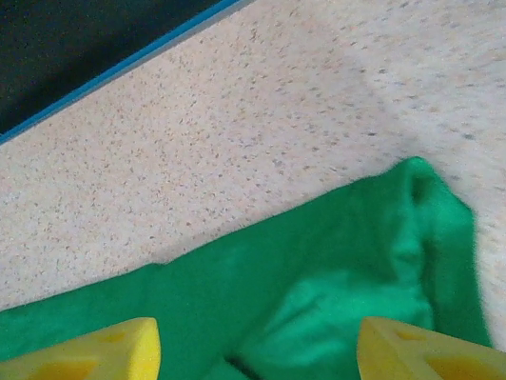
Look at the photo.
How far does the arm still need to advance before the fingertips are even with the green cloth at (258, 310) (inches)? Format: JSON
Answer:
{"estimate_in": 4.9}
